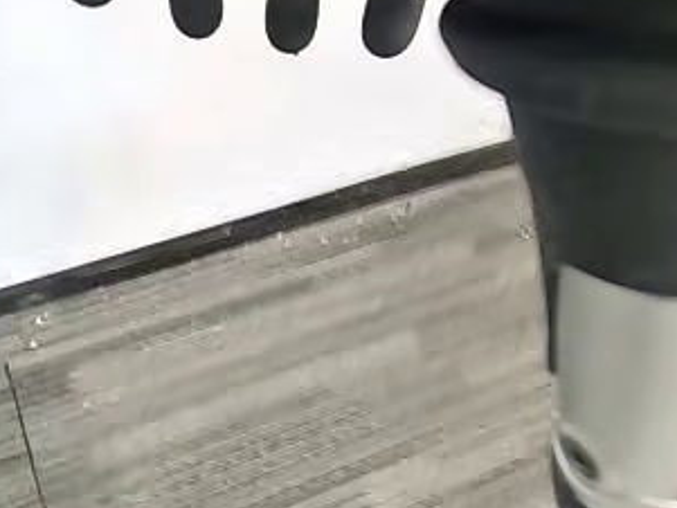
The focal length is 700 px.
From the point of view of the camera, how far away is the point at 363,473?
2.094ft

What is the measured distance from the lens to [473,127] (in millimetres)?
666

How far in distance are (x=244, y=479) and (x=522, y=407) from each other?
27.8 centimetres

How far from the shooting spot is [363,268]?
0.680 m

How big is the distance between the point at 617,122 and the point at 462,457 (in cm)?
64.9

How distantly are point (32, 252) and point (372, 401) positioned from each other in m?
0.327

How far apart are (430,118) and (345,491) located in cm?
32.6

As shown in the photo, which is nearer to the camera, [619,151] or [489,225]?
[619,151]

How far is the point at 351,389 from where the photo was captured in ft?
2.135

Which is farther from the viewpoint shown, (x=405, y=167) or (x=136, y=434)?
(x=405, y=167)

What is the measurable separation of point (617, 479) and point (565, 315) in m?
0.021

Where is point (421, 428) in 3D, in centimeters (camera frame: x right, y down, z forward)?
(7.2, 15.7, 66.7)

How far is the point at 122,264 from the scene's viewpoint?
0.595 metres

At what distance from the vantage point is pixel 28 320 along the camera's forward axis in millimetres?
559

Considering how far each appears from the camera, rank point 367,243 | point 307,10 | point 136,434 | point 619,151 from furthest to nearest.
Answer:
point 367,243, point 136,434, point 307,10, point 619,151

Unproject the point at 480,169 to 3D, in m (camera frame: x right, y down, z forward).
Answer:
(0.144, -0.089, 0.753)

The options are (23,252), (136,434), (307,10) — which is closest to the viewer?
(307,10)

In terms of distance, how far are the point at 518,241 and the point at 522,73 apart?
0.705m

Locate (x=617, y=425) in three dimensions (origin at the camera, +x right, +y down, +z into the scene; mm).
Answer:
(30, 18, 83)

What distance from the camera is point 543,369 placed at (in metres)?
0.727

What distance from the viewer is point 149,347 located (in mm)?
592

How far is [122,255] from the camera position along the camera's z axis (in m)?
0.594

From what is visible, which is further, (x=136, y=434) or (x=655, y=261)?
(x=136, y=434)
